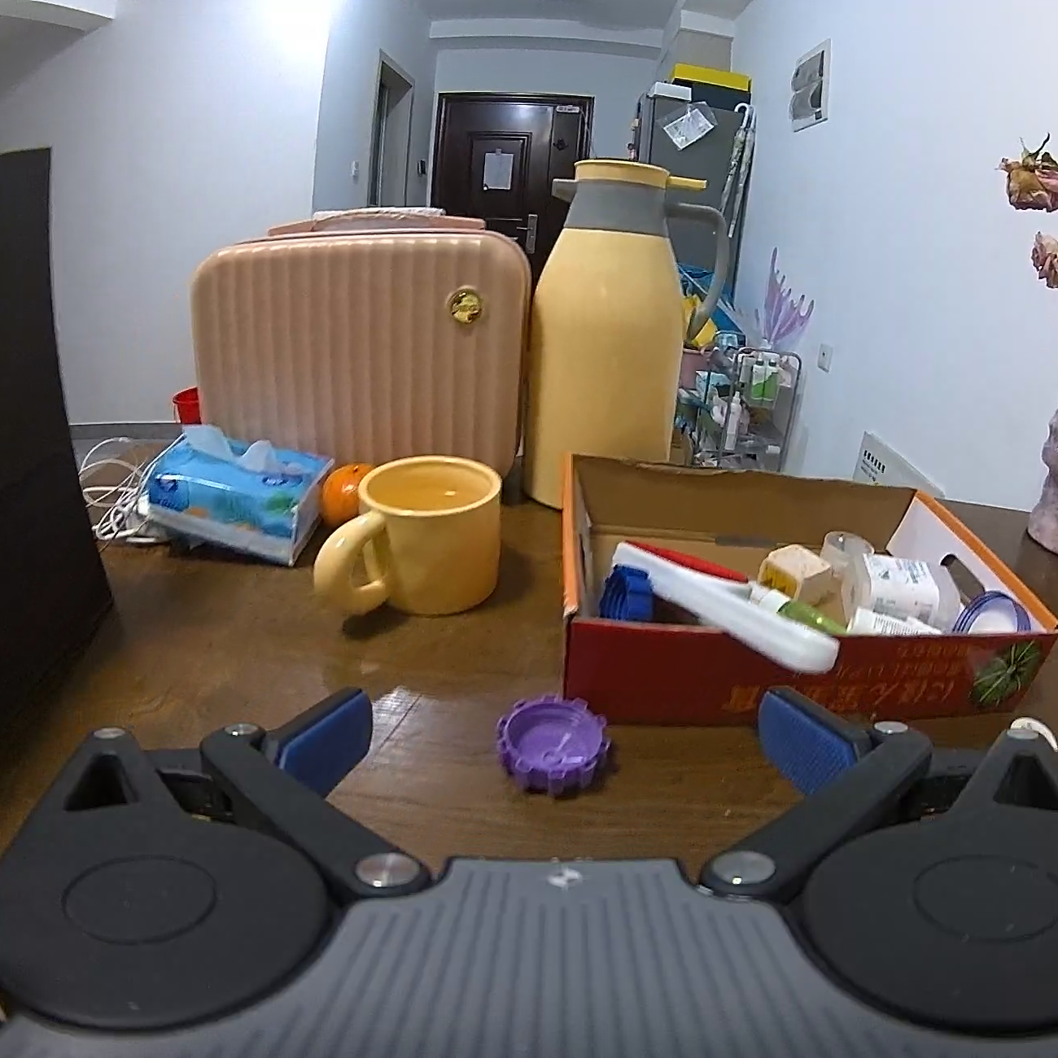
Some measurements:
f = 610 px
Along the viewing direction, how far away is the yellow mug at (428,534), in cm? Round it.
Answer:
Around 37 centimetres.
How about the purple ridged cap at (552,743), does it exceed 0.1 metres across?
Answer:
No.
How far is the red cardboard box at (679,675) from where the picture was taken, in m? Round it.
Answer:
Around 0.30 metres.
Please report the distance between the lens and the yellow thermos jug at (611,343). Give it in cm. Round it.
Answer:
Around 49 centimetres.
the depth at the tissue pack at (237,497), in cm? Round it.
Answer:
Around 40 centimetres.
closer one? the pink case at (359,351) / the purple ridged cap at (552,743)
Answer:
The purple ridged cap.
